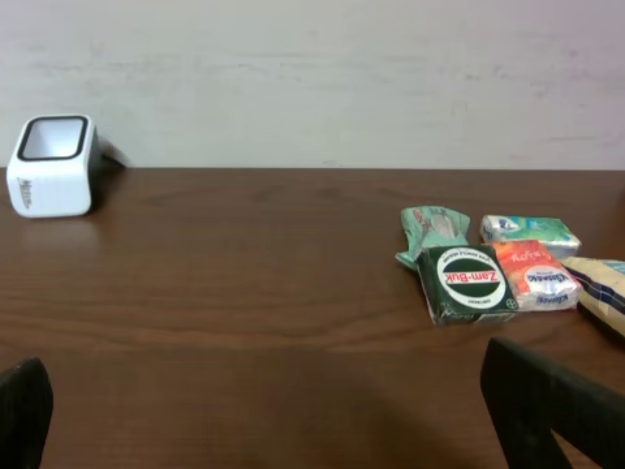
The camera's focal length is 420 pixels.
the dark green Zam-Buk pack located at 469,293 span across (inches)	2.5
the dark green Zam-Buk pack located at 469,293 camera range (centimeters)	33.6
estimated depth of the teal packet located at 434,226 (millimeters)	417
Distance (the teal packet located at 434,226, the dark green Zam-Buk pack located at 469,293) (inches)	3.9
